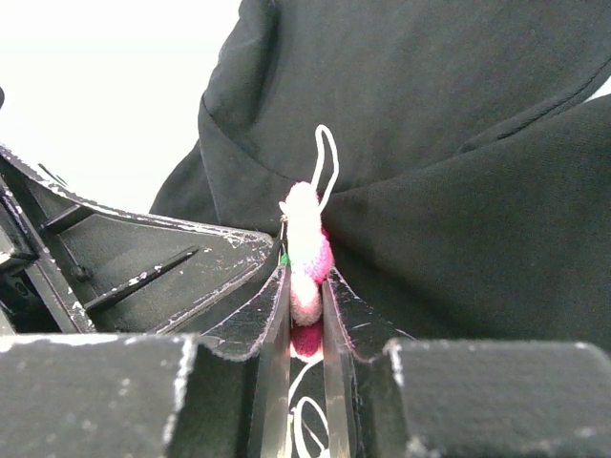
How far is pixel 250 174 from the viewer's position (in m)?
0.21

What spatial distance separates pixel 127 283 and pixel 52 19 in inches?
16.80

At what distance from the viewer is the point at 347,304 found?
0.10 m

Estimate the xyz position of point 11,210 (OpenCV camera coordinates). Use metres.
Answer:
(-0.106, -0.007, 0.131)

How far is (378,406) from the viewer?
44 millimetres

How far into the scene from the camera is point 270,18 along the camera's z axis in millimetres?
223

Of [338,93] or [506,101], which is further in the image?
[338,93]

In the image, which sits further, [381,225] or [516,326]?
[381,225]

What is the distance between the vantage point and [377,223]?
161 mm

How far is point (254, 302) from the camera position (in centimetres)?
10.3

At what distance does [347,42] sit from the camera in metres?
0.19

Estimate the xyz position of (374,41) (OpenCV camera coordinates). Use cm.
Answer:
(3.1, -9.2, 17.9)

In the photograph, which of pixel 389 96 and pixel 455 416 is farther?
pixel 389 96

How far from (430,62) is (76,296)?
0.17 meters

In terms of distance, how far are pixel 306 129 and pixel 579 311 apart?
0.469 ft

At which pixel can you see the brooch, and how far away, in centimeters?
[304, 243], 13.3 centimeters

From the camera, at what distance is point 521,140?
0.13 metres

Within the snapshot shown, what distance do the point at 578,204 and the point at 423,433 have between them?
0.392 ft
